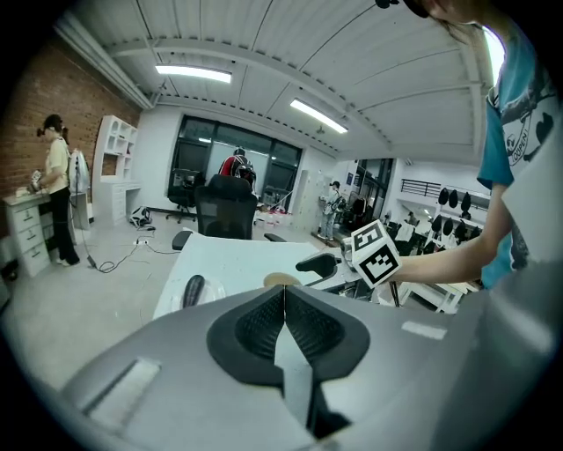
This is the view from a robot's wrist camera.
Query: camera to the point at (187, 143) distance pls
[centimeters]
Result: 268.3 cm.
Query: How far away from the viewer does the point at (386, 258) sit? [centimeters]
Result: 16.5 cm.
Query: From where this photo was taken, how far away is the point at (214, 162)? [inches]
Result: 122.4 in.
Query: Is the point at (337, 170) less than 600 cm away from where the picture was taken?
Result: Yep.
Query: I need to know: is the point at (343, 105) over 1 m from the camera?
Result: Yep.
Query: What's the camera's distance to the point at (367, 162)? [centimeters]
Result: 447.0 cm.
